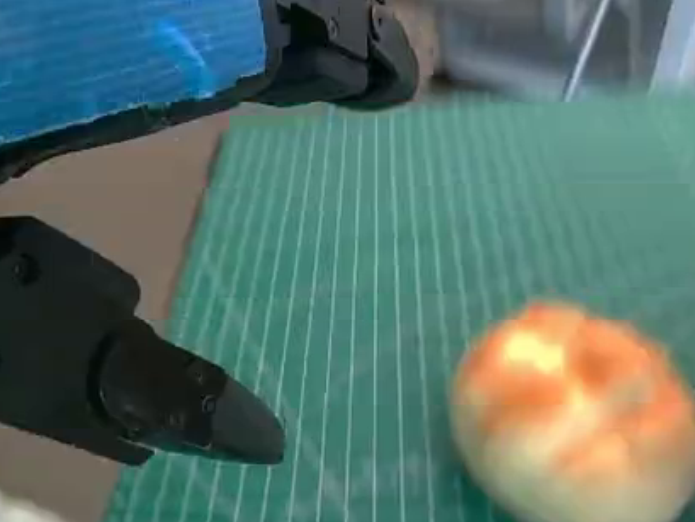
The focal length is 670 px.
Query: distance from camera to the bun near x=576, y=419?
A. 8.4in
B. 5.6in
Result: A
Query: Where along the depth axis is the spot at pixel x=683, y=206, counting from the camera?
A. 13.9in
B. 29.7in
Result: A
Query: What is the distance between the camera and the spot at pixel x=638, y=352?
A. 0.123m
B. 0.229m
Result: B
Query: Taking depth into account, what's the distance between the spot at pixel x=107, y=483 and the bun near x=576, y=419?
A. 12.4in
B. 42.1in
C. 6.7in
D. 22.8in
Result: C
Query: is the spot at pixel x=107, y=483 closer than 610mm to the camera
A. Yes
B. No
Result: A
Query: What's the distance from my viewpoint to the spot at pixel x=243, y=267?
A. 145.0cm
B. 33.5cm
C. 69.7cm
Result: B
